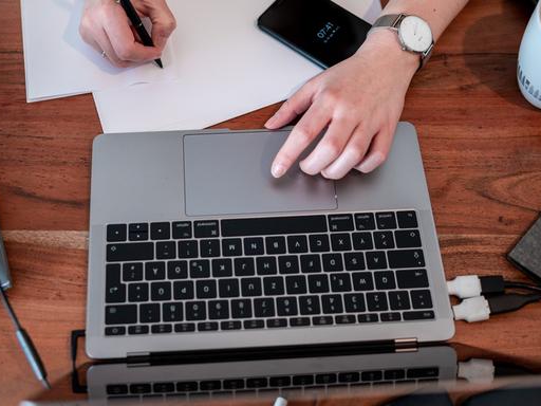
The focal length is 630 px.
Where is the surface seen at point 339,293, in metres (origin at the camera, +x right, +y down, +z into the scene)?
(0.07, 0.09, 0.62)

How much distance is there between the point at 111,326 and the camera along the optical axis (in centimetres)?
59

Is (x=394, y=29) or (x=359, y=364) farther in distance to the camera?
(x=394, y=29)

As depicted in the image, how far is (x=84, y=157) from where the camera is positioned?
682mm

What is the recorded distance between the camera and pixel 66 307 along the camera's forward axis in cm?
61

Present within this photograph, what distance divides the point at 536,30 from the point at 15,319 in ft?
1.99

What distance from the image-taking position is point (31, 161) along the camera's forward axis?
0.68 metres

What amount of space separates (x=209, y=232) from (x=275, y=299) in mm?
96

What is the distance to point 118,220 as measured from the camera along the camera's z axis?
2.10 feet

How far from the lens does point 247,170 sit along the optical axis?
26.7 inches

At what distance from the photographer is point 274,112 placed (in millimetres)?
725

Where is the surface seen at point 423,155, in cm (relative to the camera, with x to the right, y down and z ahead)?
(17, -5, 72)

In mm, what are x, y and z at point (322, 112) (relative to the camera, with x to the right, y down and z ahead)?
(56, -97, 681)

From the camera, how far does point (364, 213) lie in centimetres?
66

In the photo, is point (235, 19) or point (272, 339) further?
point (235, 19)

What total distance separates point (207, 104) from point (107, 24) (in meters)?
0.14

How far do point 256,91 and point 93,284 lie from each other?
0.29 m

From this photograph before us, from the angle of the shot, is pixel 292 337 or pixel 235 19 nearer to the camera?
pixel 292 337

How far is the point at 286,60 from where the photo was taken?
2.47 ft

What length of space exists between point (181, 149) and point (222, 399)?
0.87 ft

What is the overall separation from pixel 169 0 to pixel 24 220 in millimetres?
334
